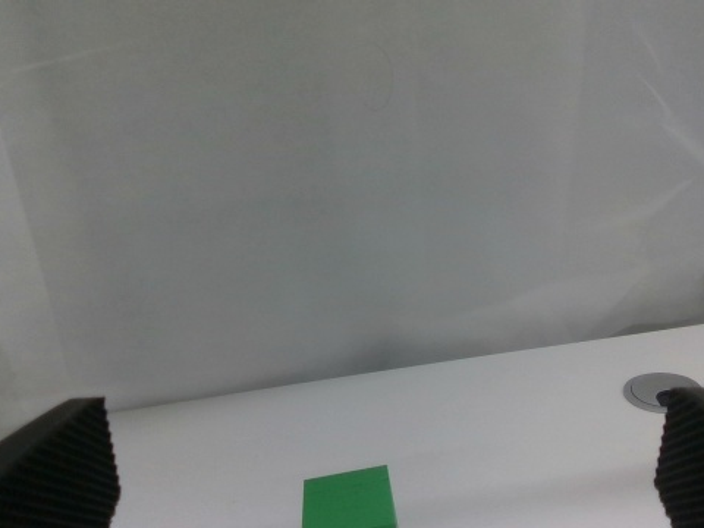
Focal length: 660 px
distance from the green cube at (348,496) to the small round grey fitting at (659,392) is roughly 11 inches
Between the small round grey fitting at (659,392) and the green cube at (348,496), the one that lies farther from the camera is the small round grey fitting.
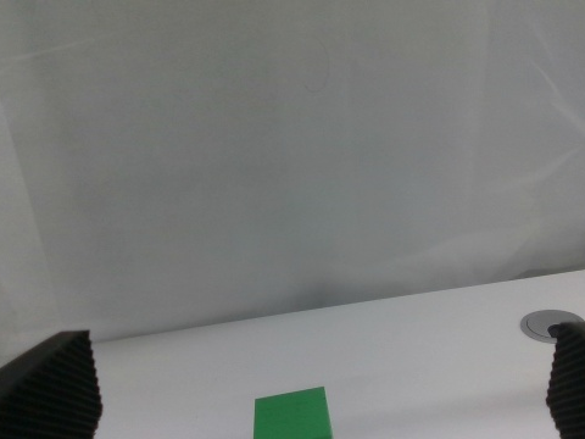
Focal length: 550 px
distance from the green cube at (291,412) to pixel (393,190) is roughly 12 inches
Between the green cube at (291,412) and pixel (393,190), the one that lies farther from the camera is pixel (393,190).
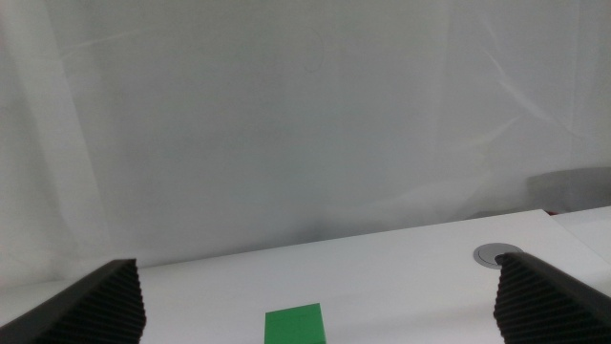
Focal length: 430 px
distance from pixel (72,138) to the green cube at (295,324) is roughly 15 inches
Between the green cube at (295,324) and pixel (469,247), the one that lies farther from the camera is pixel (469,247).
